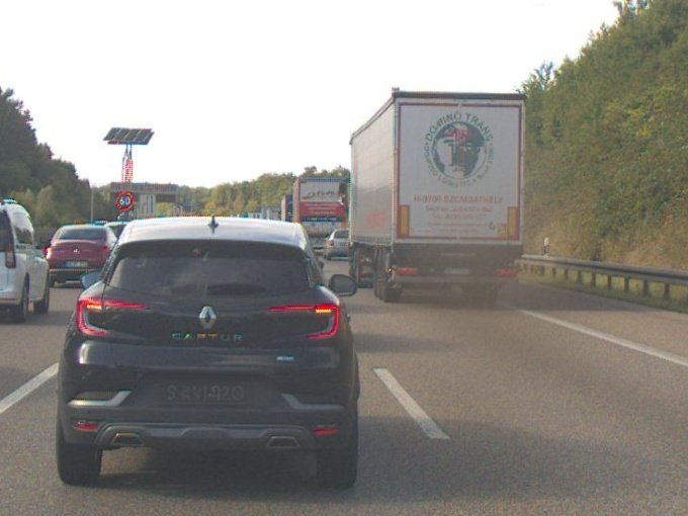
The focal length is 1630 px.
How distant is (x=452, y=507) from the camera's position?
915 centimetres

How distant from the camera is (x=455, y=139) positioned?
31.3m

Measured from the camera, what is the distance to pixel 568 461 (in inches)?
432

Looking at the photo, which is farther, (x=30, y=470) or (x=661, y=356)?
(x=661, y=356)

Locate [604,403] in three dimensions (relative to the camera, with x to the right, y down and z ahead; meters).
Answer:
(2.32, 1.23, 14.64)

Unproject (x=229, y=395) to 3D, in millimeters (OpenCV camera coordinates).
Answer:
(-642, 728, 9110)

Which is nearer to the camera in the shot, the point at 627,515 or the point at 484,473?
the point at 627,515

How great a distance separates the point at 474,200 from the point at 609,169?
38955 millimetres

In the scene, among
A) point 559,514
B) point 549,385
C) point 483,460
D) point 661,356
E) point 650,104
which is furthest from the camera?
point 650,104

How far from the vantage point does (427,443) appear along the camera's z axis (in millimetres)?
11756

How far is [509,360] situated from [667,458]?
823 centimetres

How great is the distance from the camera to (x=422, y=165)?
31249mm

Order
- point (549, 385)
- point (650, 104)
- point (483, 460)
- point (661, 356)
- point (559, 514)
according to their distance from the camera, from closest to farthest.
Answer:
point (559, 514), point (483, 460), point (549, 385), point (661, 356), point (650, 104)

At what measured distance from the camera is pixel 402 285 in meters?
33.6

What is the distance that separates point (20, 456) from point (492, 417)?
4288 mm

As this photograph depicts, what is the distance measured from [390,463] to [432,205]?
20717mm

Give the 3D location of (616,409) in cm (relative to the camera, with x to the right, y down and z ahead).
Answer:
(235, 124, 1420)

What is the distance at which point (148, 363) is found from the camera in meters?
8.98

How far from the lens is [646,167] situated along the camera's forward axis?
56079 mm

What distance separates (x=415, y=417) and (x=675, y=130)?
4981 cm

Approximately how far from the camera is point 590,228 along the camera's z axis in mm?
62040

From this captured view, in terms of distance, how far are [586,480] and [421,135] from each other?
69.9 ft

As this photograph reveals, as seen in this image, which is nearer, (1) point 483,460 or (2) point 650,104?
(1) point 483,460
